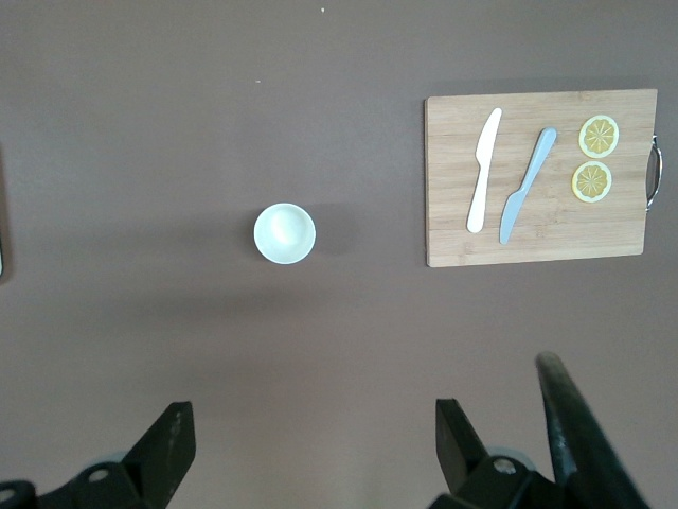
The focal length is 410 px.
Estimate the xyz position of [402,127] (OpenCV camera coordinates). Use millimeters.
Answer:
(85, -180, 573)

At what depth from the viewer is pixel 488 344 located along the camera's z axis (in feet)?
2.090

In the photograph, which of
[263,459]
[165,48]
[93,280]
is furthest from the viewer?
[263,459]

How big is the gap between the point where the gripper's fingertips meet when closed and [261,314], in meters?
0.460

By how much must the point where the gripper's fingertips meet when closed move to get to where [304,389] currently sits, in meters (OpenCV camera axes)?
(-0.046, 0.147, 0.470)

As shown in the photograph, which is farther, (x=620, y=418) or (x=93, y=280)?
(x=620, y=418)

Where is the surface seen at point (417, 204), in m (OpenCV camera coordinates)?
(0.111, -0.075, 0.593)

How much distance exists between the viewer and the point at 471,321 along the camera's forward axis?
62.9 centimetres

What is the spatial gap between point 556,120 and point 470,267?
238 millimetres

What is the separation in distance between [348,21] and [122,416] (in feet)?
2.173

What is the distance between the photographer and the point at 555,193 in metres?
0.589

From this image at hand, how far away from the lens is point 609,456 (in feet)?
0.365

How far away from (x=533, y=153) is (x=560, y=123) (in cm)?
5.6

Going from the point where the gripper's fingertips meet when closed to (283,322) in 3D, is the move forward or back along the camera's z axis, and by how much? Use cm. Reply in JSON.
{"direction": "forward", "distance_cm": 45.0}

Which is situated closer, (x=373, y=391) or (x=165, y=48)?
(x=165, y=48)

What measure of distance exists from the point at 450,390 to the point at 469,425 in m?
0.563

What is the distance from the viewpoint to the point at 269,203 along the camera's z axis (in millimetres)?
582

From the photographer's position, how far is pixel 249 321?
61.1cm

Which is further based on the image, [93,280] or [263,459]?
[263,459]

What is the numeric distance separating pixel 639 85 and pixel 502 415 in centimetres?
53.3

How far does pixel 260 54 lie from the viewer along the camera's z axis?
0.547 m

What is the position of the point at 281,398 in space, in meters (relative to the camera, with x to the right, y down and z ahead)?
(-0.093, 0.220, 0.634)

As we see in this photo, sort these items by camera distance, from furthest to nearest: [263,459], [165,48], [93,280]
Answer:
1. [263,459]
2. [93,280]
3. [165,48]

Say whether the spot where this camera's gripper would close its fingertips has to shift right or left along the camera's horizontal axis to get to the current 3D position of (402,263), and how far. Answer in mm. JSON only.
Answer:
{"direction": "right", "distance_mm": 100}

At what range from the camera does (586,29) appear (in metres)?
0.563

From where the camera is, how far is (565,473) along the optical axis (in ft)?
0.396

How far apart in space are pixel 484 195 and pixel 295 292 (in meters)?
0.306
